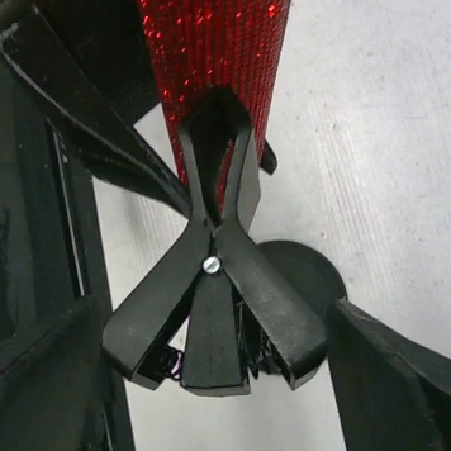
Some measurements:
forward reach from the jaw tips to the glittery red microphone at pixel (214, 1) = 3.9 cm
